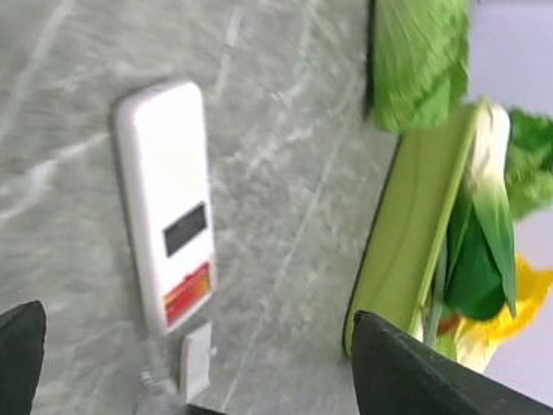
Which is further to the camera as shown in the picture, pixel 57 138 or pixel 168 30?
pixel 168 30

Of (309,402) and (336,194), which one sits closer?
(336,194)

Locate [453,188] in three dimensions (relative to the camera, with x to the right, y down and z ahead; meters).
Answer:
(0.181, -0.019, 0.629)

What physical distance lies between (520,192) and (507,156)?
0.170 ft

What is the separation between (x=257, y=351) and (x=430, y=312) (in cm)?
22.8

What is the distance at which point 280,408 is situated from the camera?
537 mm

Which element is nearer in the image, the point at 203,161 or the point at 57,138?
the point at 57,138

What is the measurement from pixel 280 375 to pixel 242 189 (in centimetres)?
20.9

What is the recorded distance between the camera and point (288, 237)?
18.73 inches

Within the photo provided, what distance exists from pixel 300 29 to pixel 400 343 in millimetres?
343

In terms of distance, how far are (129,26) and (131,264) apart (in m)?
0.118

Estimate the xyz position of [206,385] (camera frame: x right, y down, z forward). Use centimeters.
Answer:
(-4.9, 12.3, 39.5)

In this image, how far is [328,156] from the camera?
20.36 inches

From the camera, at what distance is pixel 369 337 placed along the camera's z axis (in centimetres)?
13.1

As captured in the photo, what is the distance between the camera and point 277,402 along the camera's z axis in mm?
527

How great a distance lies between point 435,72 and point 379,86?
5.0cm

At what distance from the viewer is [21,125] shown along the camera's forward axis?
0.225 m

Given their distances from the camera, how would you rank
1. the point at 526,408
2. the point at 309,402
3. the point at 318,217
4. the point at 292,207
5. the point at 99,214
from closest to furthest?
the point at 526,408, the point at 99,214, the point at 292,207, the point at 318,217, the point at 309,402

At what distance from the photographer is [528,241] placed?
33.90 inches

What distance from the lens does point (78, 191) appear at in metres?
0.259

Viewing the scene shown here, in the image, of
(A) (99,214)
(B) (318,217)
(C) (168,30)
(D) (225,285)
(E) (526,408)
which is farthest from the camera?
(B) (318,217)

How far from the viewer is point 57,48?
23.5 centimetres

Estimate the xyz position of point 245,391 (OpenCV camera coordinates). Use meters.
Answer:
(-0.025, 0.147, 0.458)
